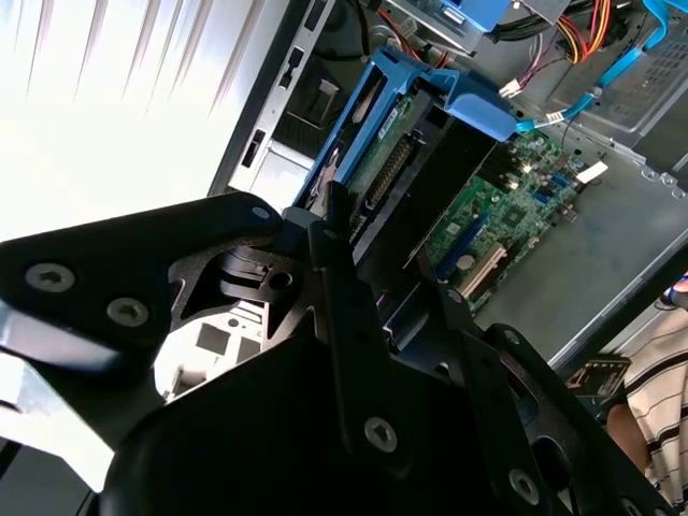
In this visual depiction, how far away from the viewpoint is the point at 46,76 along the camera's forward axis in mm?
395

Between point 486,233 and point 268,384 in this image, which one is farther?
point 486,233

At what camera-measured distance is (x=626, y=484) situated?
0.087 m

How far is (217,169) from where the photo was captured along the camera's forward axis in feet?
0.901

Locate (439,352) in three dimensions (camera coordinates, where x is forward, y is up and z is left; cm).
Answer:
(10.7, -2.4, -2.4)

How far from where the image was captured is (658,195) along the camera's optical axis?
0.383m

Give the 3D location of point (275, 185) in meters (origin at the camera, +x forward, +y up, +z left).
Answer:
(0.295, 0.049, 0.046)

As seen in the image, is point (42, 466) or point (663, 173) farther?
point (42, 466)

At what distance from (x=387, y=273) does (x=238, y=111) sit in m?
0.174

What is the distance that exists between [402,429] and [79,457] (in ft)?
0.170

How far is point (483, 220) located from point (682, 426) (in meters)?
0.496

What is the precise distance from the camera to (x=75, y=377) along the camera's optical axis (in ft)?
0.218

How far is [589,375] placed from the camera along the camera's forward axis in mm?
634

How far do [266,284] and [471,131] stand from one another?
6.9 centimetres

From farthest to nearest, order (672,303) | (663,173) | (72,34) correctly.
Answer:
(672,303), (72,34), (663,173)

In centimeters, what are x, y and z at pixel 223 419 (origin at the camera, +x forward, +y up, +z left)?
(6.4, -2.5, 1.8)

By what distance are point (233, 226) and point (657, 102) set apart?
0.340m

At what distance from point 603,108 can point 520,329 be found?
24.2 cm

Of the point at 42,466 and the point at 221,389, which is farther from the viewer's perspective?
the point at 42,466

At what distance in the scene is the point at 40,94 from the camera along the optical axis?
403 millimetres

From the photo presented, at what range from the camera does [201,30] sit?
38.3 cm

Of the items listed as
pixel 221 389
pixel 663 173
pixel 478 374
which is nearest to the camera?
pixel 221 389

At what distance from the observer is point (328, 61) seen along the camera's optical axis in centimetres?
39.3
